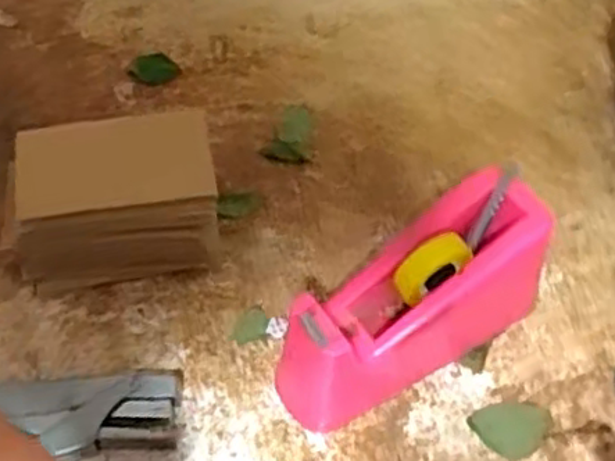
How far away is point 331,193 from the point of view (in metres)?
0.713

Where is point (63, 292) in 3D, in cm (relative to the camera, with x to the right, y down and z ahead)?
(-18.2, 4.6, 65.2)

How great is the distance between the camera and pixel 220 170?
718 millimetres

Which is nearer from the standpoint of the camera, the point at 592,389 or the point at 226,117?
the point at 592,389

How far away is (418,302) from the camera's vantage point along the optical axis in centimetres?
57.2

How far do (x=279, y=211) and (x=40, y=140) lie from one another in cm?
18.9

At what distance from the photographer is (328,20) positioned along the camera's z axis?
0.797 metres

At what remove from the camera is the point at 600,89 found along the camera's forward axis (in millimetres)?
760

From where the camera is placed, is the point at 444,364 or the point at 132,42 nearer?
the point at 444,364

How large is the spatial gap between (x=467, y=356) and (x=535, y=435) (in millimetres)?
71

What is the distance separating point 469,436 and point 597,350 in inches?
4.60

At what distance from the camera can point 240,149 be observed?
72.5 cm

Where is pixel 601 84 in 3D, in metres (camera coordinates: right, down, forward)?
(0.256, -0.127, 0.763)

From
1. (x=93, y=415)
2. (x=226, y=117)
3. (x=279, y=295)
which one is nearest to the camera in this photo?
(x=93, y=415)

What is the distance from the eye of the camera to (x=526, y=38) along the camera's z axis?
795 mm

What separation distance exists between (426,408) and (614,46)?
0.383 metres

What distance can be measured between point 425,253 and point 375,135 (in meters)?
0.202

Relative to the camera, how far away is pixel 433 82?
2.509ft

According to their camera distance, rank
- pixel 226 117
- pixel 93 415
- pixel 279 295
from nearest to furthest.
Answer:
pixel 93 415, pixel 279 295, pixel 226 117

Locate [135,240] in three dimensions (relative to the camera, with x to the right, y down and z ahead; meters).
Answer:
(-0.123, 0.007, 0.626)

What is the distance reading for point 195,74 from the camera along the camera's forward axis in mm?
762

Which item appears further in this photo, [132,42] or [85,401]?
[132,42]

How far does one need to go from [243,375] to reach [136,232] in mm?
126
